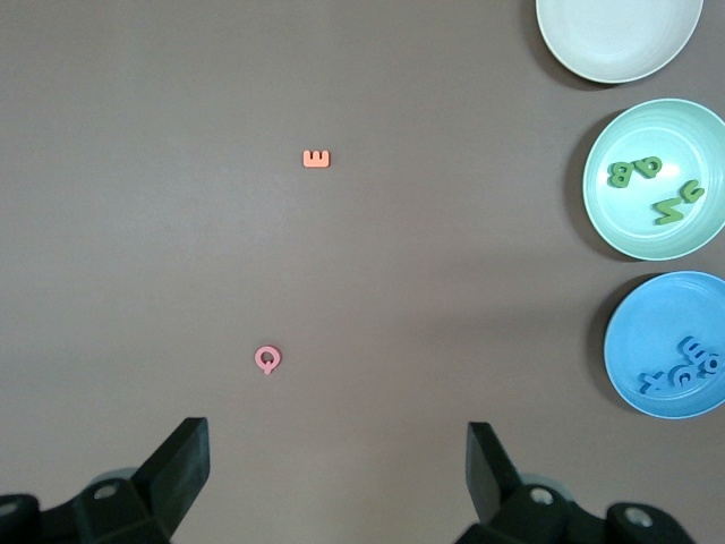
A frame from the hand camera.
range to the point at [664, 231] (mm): 565
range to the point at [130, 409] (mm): 605
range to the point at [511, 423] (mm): 606
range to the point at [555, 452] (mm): 611
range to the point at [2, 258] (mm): 580
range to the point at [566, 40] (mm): 540
